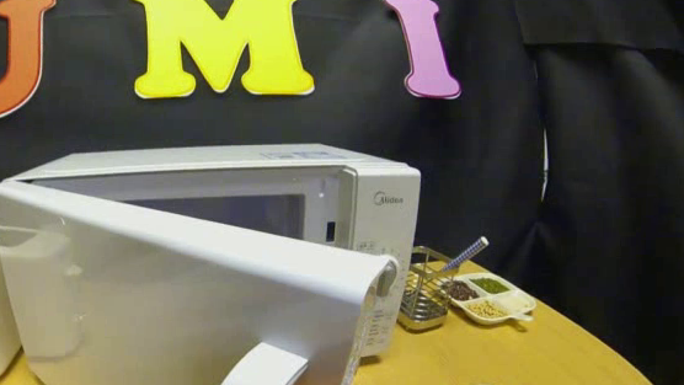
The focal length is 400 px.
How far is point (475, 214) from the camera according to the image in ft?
3.14

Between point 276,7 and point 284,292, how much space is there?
2.525 ft

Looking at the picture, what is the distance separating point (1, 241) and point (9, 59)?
51.0 cm

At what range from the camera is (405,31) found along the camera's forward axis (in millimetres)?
833

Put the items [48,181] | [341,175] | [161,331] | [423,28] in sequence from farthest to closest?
1. [423,28]
2. [341,175]
3. [48,181]
4. [161,331]

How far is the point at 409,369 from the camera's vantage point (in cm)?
42.6

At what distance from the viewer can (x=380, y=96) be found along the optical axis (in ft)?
2.68

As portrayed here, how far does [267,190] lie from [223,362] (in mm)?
229

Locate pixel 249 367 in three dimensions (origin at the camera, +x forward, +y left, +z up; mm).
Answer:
(122, 28, -69)

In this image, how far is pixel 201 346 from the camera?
144mm

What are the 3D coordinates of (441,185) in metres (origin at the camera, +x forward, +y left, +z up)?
(0.902, -0.235, 0.023)

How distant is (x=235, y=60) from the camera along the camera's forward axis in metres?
0.70

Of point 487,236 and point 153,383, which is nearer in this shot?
point 153,383

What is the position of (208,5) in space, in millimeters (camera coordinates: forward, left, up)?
(669, 216, 424)

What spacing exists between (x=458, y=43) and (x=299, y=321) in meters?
0.95

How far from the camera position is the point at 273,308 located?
0.425 feet

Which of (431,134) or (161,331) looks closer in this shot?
(161,331)

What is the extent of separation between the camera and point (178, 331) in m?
0.15

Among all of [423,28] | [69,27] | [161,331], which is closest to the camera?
[161,331]

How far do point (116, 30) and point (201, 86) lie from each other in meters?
0.20

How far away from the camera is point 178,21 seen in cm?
64.4

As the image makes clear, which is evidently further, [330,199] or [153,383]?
[330,199]

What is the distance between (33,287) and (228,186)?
0.19m
